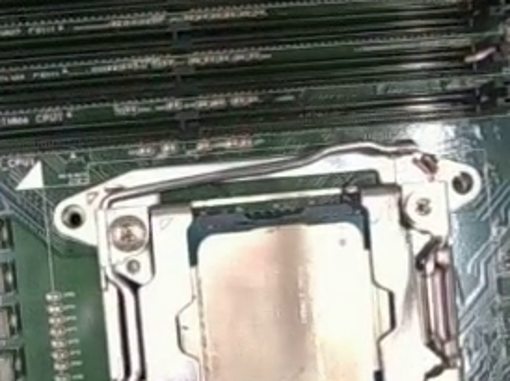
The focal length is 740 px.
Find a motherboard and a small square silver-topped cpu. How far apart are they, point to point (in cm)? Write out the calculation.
Motherboard: pixel (40, 257), depth ≈ 17.6 cm
Small square silver-topped cpu: pixel (287, 303), depth ≈ 17.2 cm
Offset across the image ≈ 5.9 cm
Depth offset = 17.6 − 17.2 = 0.4 cm
Straight-line distance = √(offset across the image² + depth offset²) = √(5.9² + 0.4²) = 5.9 cm
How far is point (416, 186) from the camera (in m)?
0.176
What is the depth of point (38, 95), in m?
0.173
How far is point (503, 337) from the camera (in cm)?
18.3
